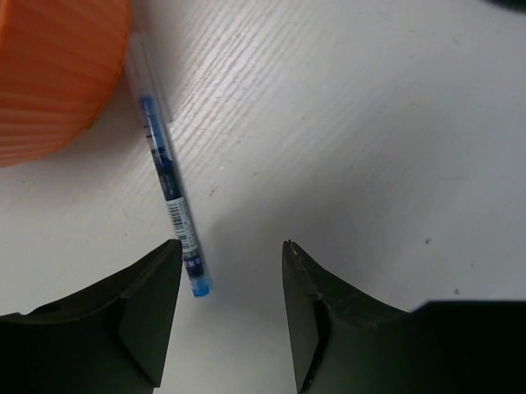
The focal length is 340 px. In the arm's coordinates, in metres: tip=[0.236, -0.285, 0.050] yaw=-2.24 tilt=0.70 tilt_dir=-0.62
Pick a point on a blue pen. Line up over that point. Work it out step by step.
Blue pen: at (138, 62)
Spot straight below the gripper: (236, 227)
Offset right in the image ≈ -0.050 m
Offset up in the image ≈ 0.087 m
Image right, in the arm's axes = (cos(yaw), sin(yaw)) = (cos(-2.24), sin(-2.24)) = (-0.620, -0.784)
Image up, in the arm's axes = (-sin(yaw), cos(yaw)) = (0.784, -0.620)
Move = offset right × image right + offset up × image up = -0.050 × (-0.620, -0.784) + 0.087 × (0.784, -0.620) = (0.099, -0.015) m
New position = tip + move = (0.236, -0.285) + (0.099, -0.015) = (0.335, -0.300) m
Distance to move = √(0.099² + (-0.015)²) = 0.100 m
Lined up to begin with (within 0.02 m)? 0.100 ≥ 0.02, so no
